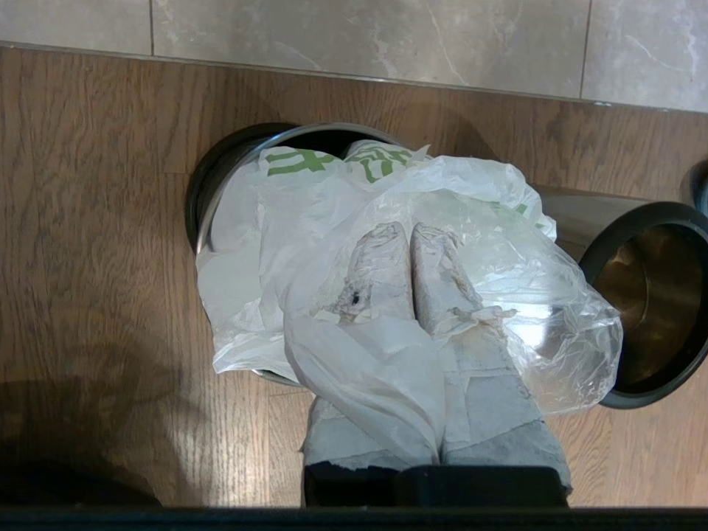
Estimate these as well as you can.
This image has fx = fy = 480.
Of the surface at (246, 482) and the surface at (144, 43), the camera is farther from the surface at (246, 482).
Of the surface at (12, 135) and the surface at (116, 459), the camera is farther from the surface at (116, 459).
The range from the camera to the surface at (271, 91) is 62.1 cm.
The image puts the surface at (190, 397) at a depth of 65.7 cm.
